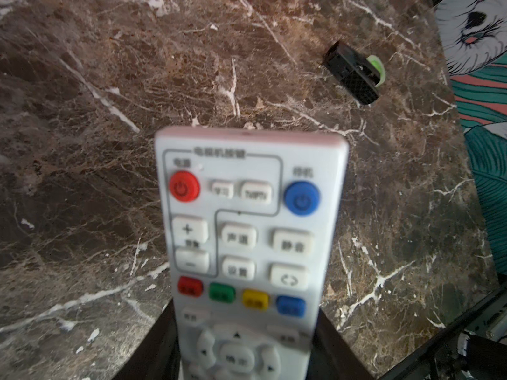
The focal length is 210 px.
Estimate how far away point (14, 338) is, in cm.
15.3
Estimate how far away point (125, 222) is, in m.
0.193
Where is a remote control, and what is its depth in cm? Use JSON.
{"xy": [252, 187], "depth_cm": 5.5}
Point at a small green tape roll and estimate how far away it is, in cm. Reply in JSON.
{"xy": [373, 58], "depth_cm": 38.7}
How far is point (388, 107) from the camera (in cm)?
40.7
